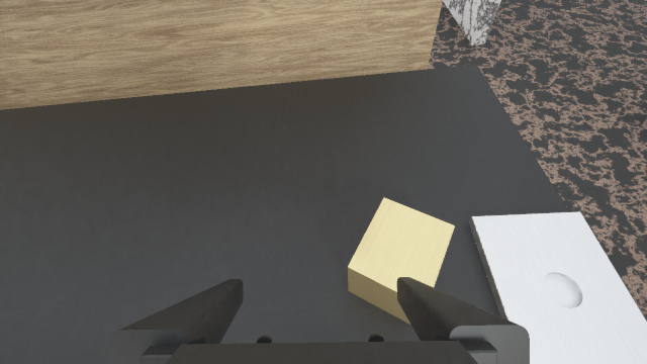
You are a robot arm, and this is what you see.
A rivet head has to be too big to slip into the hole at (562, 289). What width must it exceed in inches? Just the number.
1.1

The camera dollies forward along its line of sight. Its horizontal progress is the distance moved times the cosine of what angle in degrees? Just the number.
53

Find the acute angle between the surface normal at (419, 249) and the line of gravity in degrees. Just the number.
0

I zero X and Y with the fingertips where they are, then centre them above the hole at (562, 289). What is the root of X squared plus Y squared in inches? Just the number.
7.3

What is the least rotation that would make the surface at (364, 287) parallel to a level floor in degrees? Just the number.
90

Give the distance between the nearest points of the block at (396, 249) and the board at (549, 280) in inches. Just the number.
1.5

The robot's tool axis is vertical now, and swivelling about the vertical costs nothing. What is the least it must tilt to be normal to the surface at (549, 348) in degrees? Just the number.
0

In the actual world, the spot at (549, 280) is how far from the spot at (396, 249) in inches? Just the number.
5.5

